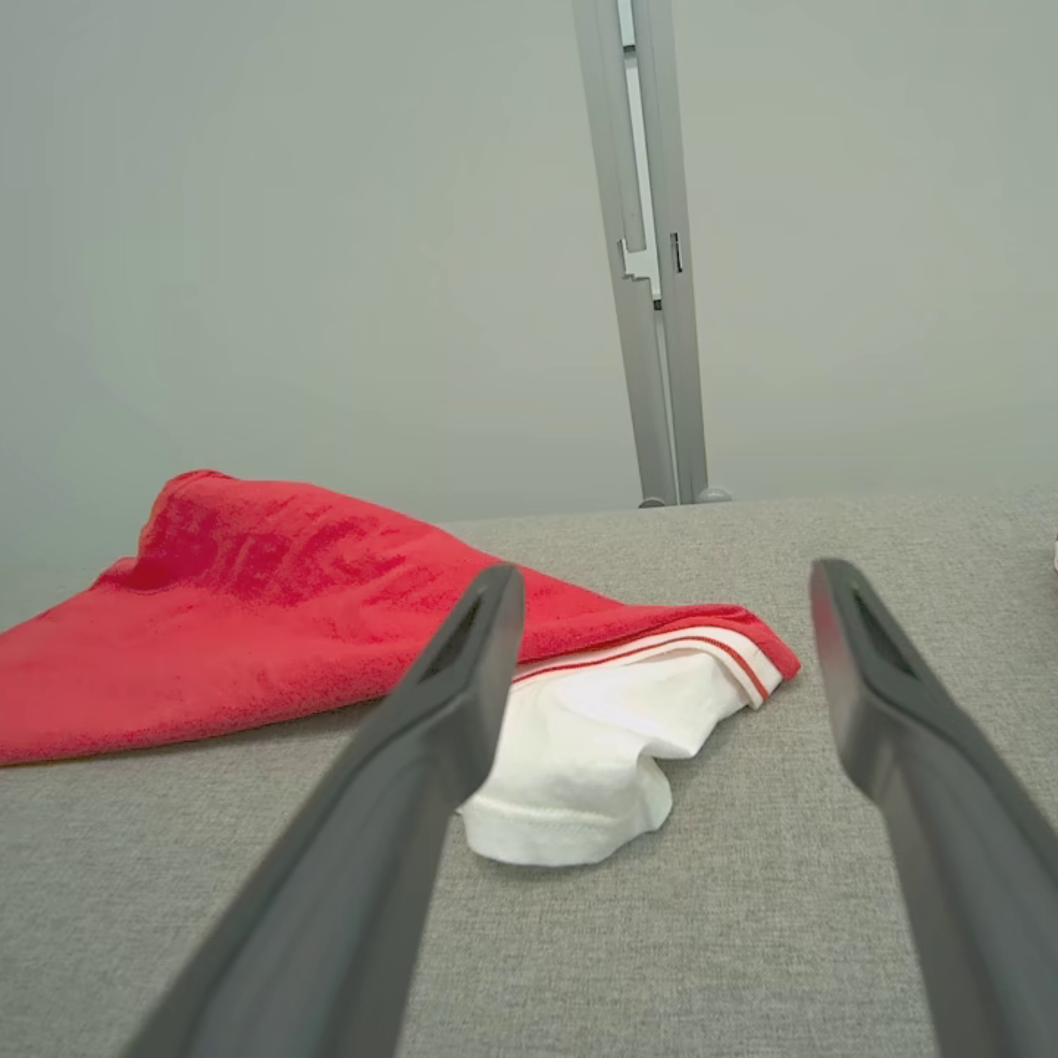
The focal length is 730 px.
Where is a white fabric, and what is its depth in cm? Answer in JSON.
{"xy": [623, 707], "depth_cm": 25.5}
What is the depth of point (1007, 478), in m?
0.744
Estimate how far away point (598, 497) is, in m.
0.799
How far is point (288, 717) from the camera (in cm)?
30.1
